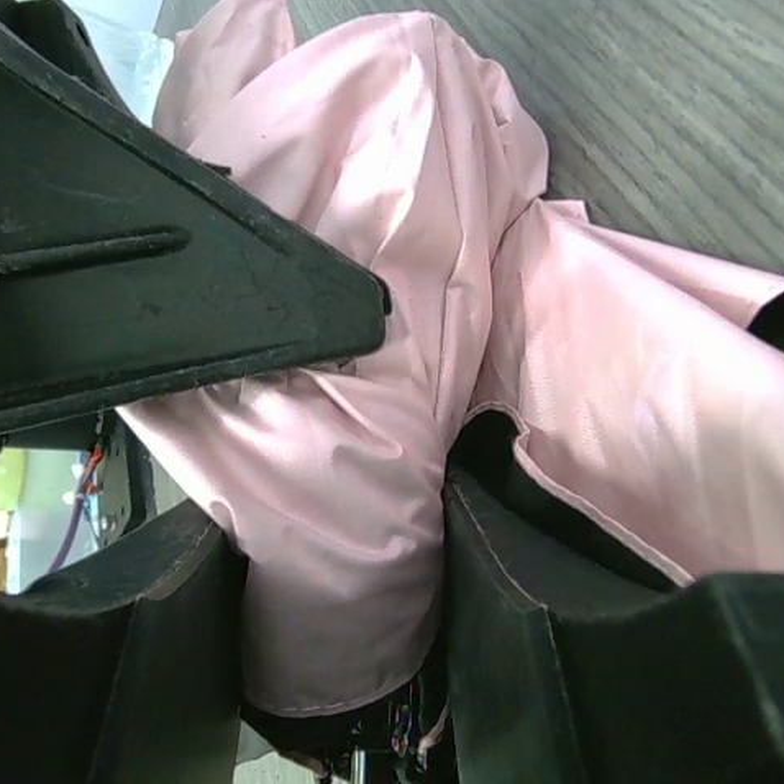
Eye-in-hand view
For alignment with the fabric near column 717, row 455, would you move the gripper left or right? Answer in JSON. Answer: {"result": "right"}
What's the range from the camera to the fabric? Give it in centimetres. Answer in JSON. Answer: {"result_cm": 10.2}
